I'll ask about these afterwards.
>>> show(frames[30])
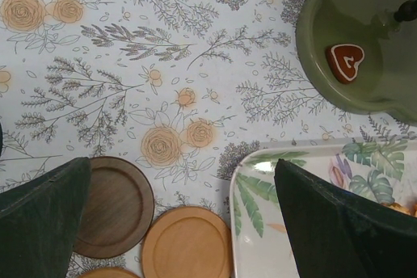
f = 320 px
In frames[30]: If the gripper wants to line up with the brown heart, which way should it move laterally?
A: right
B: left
A
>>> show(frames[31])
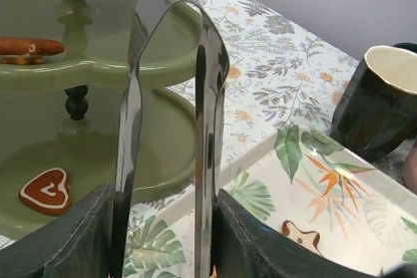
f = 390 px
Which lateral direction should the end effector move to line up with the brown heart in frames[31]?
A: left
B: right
A
